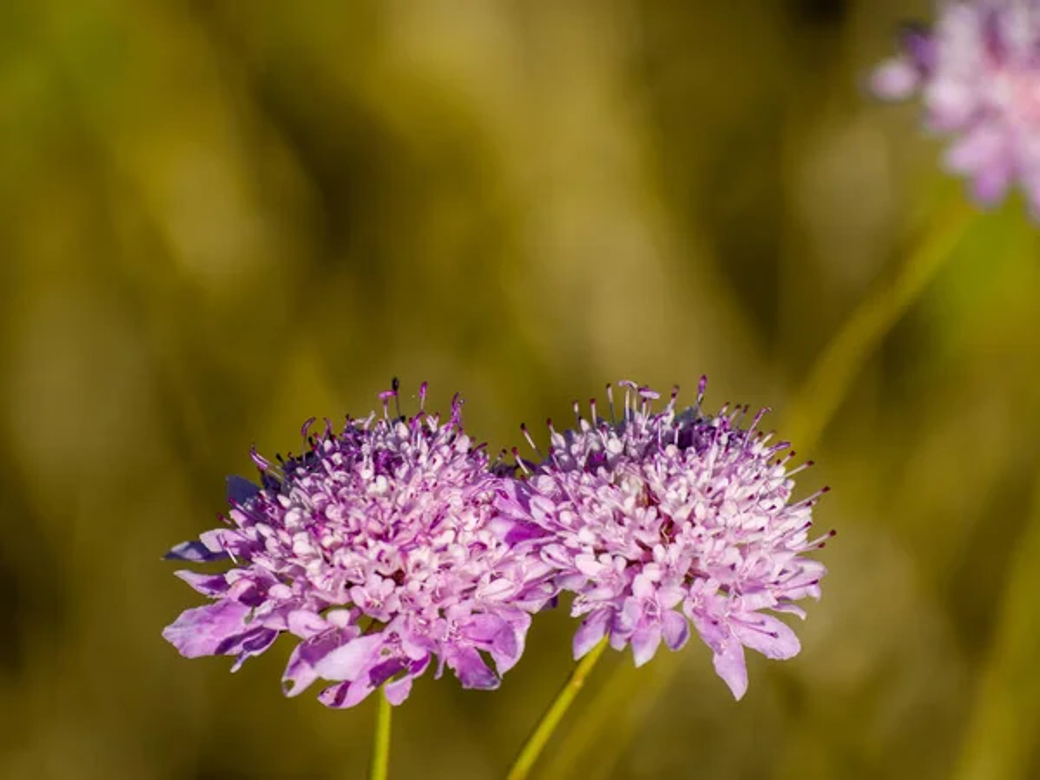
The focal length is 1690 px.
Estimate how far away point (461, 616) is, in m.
0.155
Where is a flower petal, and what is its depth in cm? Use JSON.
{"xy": [208, 630], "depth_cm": 15.7}
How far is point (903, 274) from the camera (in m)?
0.222
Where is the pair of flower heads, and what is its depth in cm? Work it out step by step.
Position in the image: (507, 546)
Edge pixels: (179, 572), (808, 520)
Size in pixels = sqrt((808 - 179)^2 + (572 - 520)^2) = 631 px
Real size ≈ 5.9 cm
Depth = focal length * real size / size in pixels = 1690 * 5.9 / 631 = 15.8 cm
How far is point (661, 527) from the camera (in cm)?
15.9
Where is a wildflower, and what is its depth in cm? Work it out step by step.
Position in the image: (368, 564)
Edge pixels: (191, 585), (527, 543)
Size in pixels = sqrt((527 - 191)^2 + (585 - 543)^2) = 339 px
Real size ≈ 3.1 cm
Depth = focal length * real size / size in pixels = 1690 * 3.1 / 339 = 15.5 cm
